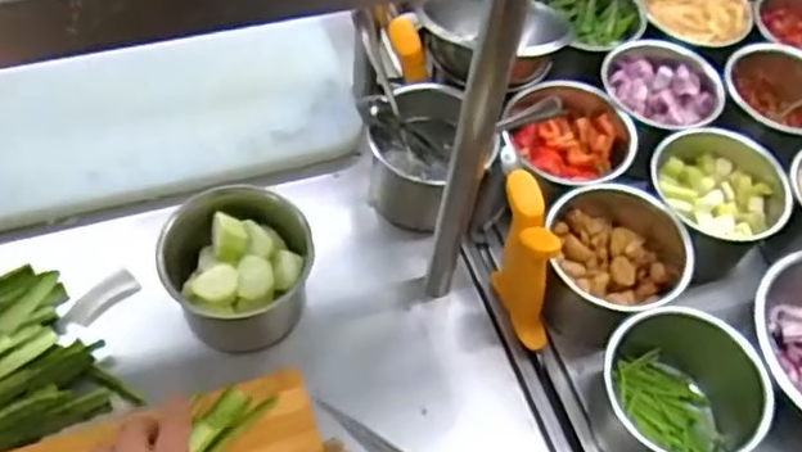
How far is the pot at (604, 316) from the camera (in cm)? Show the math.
Edge pixels: (603, 183), (603, 347)
True size: about 14.7 cm
Size in the image = 347 - 183 = 164 px
Focal length: about 770 px
Distance = focal length * true size / size in the image = 770 * 14.7 / 164 = 69.0 cm
